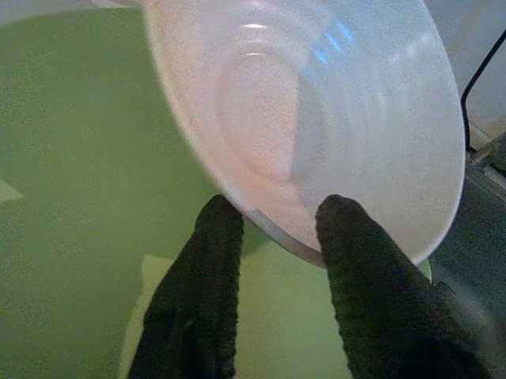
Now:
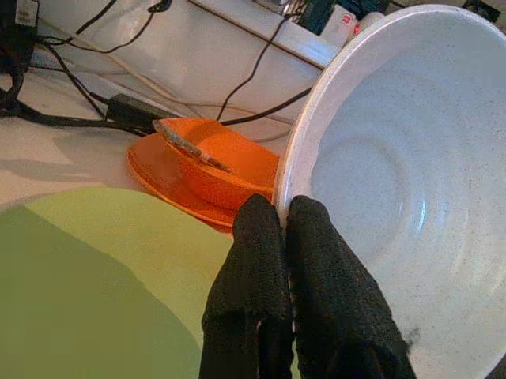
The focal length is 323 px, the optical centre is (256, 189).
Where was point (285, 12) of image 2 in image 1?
out of view
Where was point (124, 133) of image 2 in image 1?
out of view
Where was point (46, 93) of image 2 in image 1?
out of view
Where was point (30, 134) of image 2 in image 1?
out of view
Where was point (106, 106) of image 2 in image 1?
out of view
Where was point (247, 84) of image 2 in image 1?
out of view
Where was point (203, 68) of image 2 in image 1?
out of view
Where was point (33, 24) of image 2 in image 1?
out of view
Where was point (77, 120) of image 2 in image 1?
out of view
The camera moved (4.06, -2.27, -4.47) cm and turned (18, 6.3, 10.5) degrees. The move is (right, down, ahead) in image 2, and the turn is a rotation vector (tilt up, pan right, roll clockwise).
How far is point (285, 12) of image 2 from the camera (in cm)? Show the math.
Same point in image 1: out of view, so can't triangulate
Depth by eye: about 46.7 cm
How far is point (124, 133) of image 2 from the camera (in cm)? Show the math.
Same point in image 1: out of view, so can't triangulate
Depth by eye: about 43.2 cm
